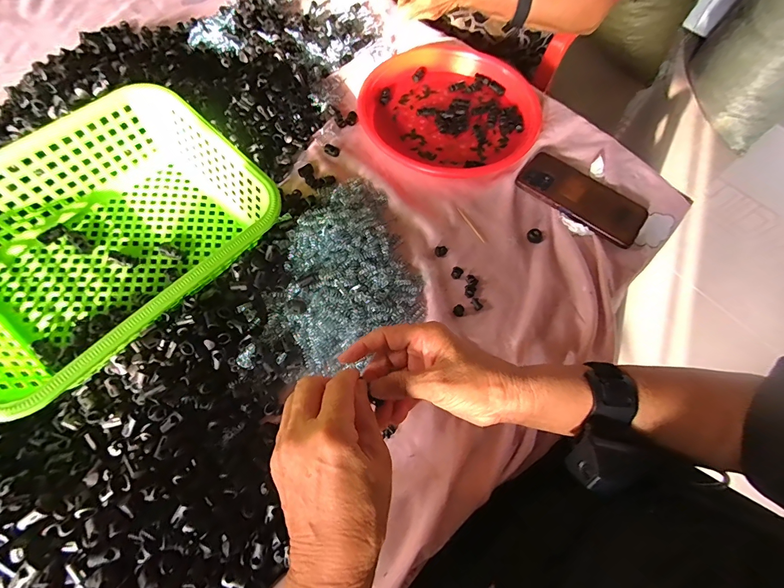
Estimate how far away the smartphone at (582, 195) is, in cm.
48.3
